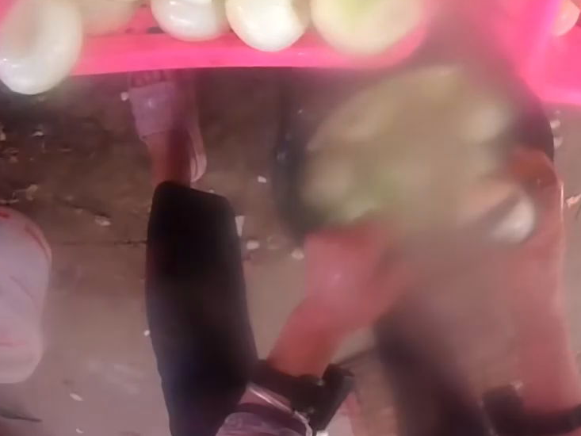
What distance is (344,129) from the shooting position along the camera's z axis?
1.724 feet

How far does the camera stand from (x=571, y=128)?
0.945 metres

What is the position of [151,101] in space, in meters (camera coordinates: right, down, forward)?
(-0.225, -0.174, 0.732)

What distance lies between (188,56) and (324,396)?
327mm

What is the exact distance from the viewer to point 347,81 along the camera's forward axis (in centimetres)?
50.9

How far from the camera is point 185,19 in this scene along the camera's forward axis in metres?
0.320

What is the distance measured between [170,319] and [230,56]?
0.337m

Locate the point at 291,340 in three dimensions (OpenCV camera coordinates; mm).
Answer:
(-2, 115, 455)

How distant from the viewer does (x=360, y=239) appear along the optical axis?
447 millimetres

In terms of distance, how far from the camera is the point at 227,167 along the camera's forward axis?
90.0cm

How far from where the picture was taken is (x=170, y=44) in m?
0.356

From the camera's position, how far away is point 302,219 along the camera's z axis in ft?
1.884

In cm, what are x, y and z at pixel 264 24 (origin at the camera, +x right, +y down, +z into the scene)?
(-2.3, -12.9, 31.3)

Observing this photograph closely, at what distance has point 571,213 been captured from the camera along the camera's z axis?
110.5 centimetres
